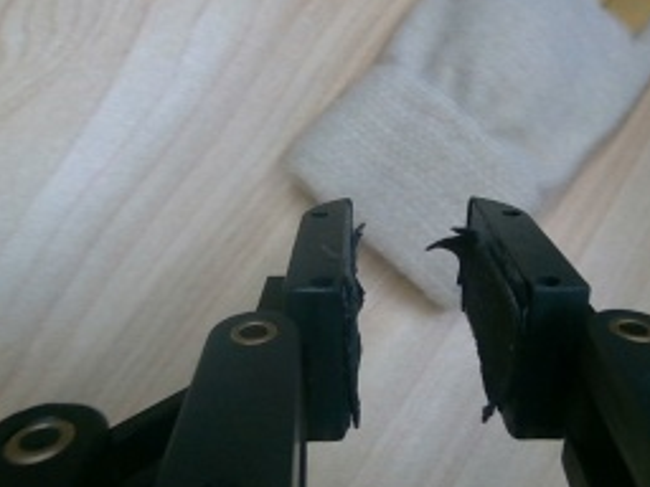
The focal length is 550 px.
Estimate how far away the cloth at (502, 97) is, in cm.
19.7
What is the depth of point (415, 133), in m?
0.180
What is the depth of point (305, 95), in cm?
19.2
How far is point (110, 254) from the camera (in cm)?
16.5
